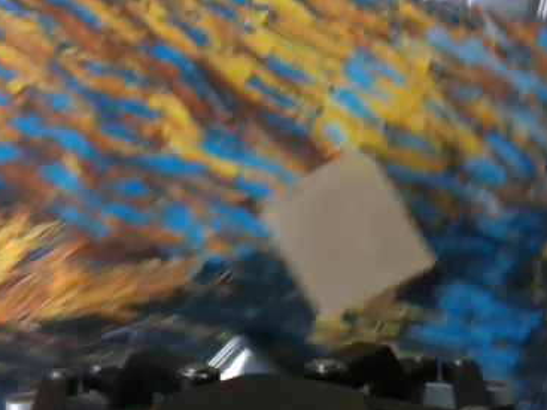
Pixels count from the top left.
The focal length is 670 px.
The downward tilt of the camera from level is 80 deg.
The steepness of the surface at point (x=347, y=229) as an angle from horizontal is 2 deg.
